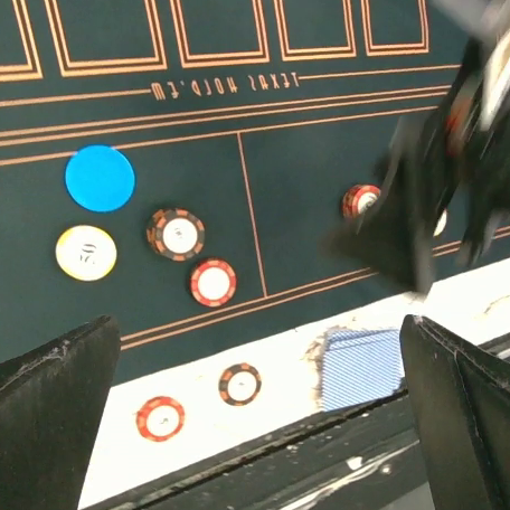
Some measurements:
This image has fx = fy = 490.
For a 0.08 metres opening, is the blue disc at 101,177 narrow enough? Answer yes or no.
yes

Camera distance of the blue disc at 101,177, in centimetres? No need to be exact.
37 centimetres

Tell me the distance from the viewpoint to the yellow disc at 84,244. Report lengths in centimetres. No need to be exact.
36 centimetres

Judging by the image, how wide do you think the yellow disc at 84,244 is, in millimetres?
42 millimetres

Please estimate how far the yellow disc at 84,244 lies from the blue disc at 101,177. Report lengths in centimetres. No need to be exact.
5 centimetres

